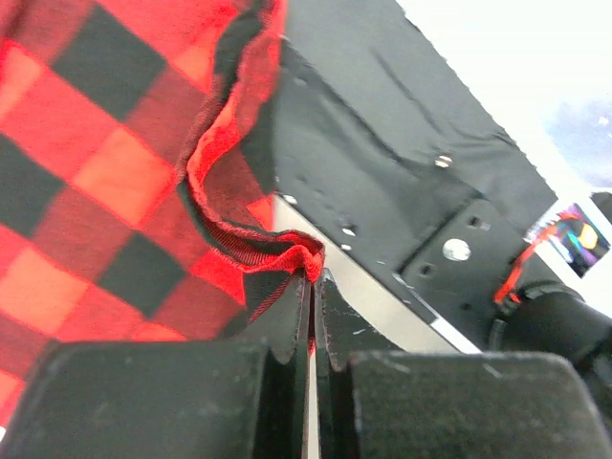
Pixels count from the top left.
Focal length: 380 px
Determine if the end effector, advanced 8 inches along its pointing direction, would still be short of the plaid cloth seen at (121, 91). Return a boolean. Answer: false
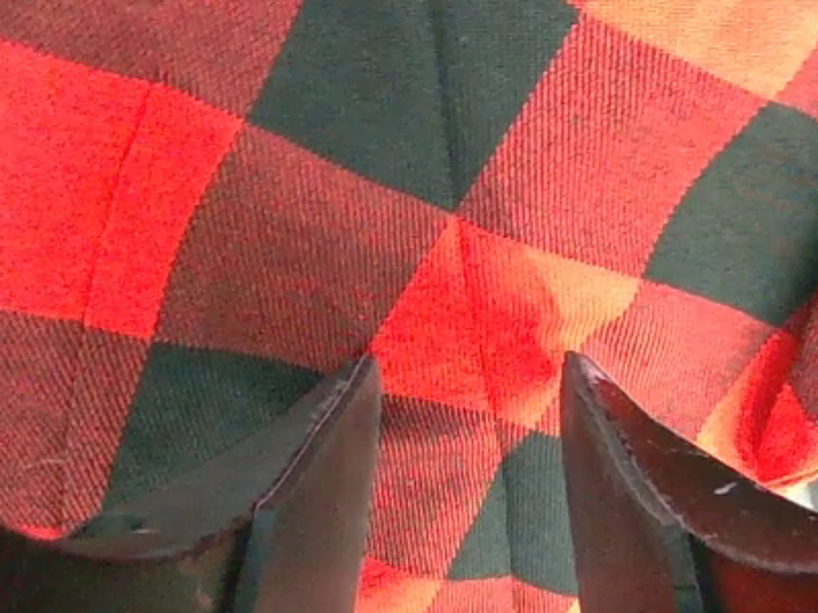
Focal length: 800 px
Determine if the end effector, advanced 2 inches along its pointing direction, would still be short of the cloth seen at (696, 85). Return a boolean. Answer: false
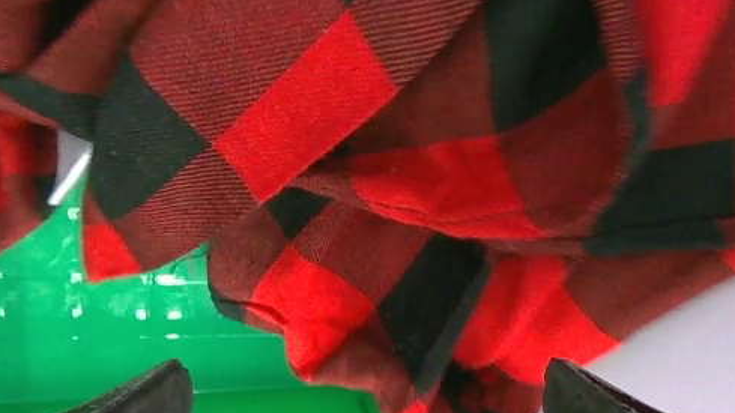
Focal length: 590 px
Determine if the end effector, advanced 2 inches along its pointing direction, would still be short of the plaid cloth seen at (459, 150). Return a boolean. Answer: false
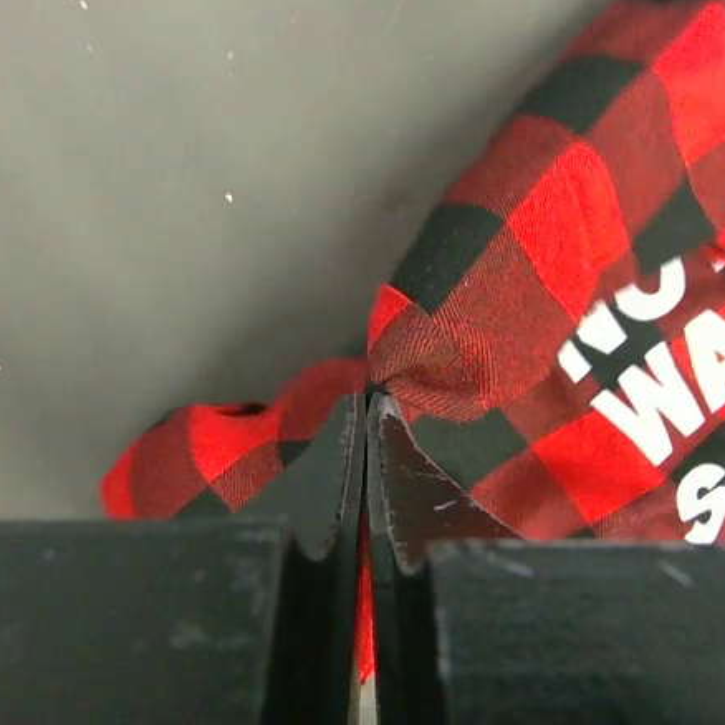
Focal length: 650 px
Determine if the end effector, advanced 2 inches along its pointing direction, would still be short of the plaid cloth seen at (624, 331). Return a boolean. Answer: true
